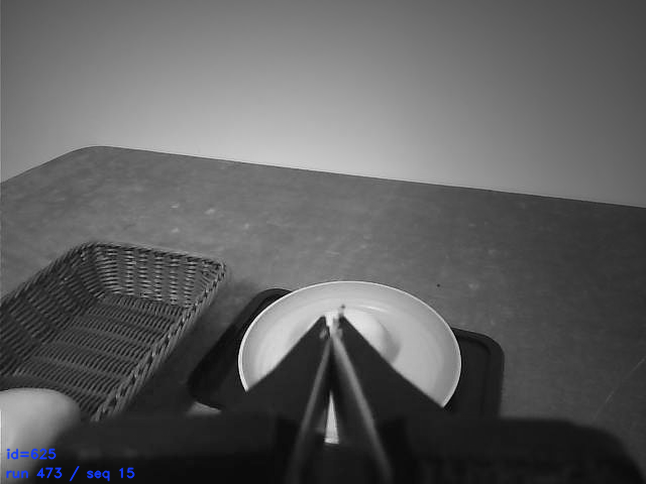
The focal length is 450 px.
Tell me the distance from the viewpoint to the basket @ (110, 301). ~50.8cm
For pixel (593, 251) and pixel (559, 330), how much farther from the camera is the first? ~12.0cm
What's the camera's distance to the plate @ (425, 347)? ~43.3cm
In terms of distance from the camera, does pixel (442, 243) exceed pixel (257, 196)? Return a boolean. false
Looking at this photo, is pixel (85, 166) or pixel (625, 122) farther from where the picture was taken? pixel (85, 166)
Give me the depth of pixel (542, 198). ~72.0cm
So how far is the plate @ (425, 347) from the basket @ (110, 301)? ~34.5cm
